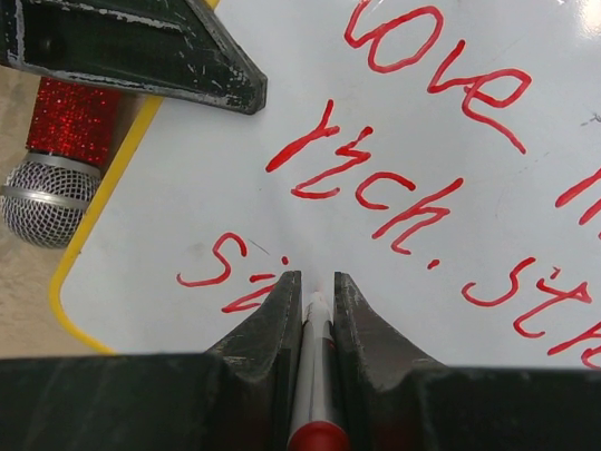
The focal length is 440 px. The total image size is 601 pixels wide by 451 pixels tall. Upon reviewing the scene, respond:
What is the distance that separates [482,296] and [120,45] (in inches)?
6.25

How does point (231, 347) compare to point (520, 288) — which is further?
point (520, 288)

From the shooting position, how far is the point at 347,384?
0.085 metres

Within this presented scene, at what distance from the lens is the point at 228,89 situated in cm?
14.9

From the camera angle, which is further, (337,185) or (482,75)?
(337,185)

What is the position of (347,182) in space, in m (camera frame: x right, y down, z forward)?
(0.017, -0.016, 0.162)

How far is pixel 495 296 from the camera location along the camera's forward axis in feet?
0.557

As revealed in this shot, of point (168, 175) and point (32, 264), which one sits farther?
point (32, 264)

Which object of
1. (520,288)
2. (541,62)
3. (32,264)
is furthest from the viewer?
(32,264)

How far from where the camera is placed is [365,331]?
96mm

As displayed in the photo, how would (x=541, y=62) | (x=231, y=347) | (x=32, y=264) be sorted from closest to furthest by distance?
(x=231, y=347) → (x=541, y=62) → (x=32, y=264)

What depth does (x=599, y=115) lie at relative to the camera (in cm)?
13.9

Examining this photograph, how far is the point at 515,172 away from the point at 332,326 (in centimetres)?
8.4

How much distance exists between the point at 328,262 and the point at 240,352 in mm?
97

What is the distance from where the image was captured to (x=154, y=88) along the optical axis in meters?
0.148

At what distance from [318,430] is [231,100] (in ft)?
0.370

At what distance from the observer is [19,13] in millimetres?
131

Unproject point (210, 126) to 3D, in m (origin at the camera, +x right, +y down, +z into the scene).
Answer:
(-0.033, -0.036, 0.162)

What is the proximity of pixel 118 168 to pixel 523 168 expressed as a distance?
0.498 ft

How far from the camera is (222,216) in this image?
0.176 meters

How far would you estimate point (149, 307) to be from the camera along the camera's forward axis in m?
0.200

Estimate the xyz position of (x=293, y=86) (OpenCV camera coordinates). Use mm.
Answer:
(-2, -48, 152)

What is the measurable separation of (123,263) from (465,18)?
0.163 meters
